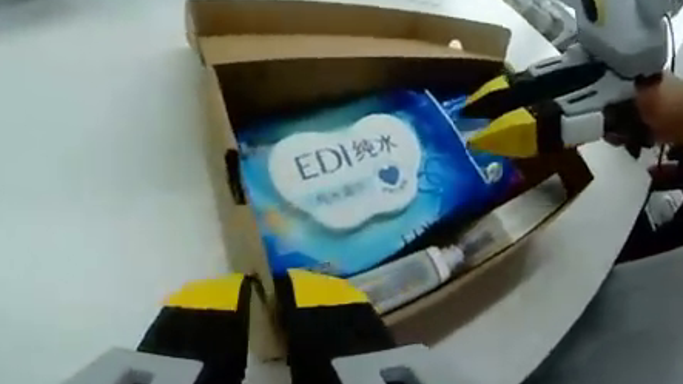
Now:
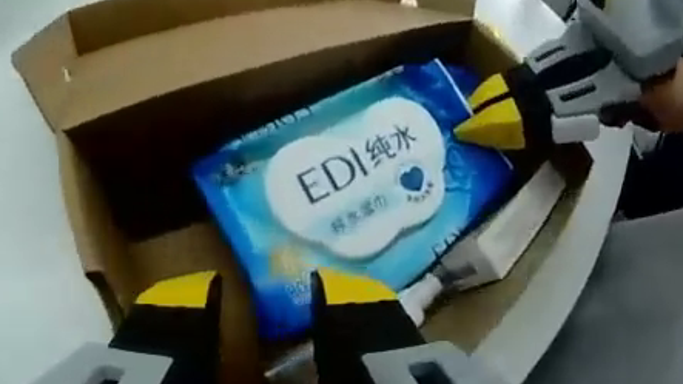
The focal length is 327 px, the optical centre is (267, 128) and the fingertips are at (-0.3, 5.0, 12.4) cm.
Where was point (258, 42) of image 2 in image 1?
[322, 47]
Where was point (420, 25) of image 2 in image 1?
[456, 56]
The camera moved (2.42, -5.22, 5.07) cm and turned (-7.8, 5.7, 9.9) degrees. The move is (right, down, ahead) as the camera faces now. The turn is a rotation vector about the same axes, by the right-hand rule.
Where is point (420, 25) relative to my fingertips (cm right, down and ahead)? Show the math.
Same point in image 1: (456, 56)
Lens distortion: too large to triangulate
Depth by eye ≈ 19.4 cm
Right of the camera ≈ 10.2 cm
Down from the camera ≈ -6.9 cm
From the fingertips = (right, down, depth) − fingertips = (10.2, -6.9, 19.4) − (-0.3, 5.0, 12.4) = (10.5, -11.9, 7.0) cm
Would closing now pinch that exact spot? no
